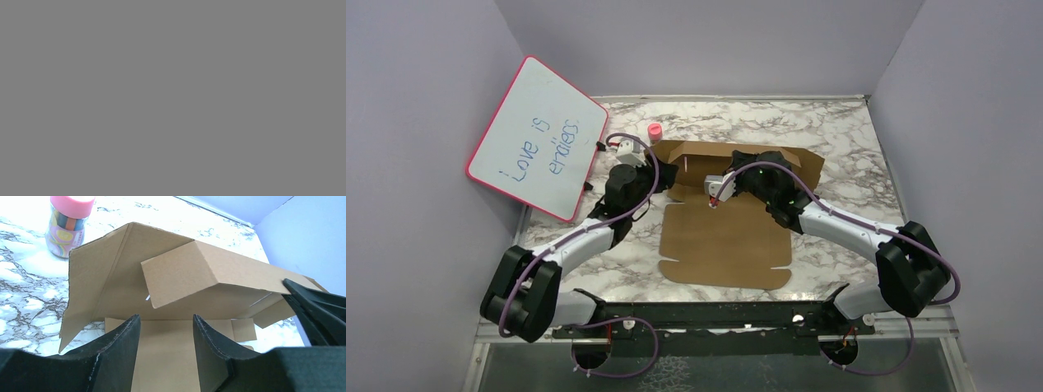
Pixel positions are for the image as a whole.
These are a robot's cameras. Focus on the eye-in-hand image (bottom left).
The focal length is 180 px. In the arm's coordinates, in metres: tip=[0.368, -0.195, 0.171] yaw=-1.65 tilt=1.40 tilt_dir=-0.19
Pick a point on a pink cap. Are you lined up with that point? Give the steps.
Pink cap: pixel (72, 206)
Where the gripper would land if lowered vertically: (111, 350)
Gap right in the picture ~ -0.095 m
Gap up in the picture ~ 0.121 m
Picture right, in the arm's axes = (cos(yaw), sin(yaw)) = (cos(-1.65), sin(-1.65)) = (-0.079, -0.997)
Picture up, in the arm's axes = (-sin(yaw), cos(yaw)) = (0.997, -0.079)
Move = gap right * picture right + gap up * picture up = -0.095 * (-0.079, -0.997) + 0.121 * (0.997, -0.079) = (0.128, 0.085) m
Goal = tip + move = (0.368, -0.195) + (0.128, 0.085) = (0.496, -0.110) m
Length of the move = sqrt(0.128**2 + 0.085**2) = 0.154 m
Lined up (within 0.02 m)? 0.154 >= 0.02, so no
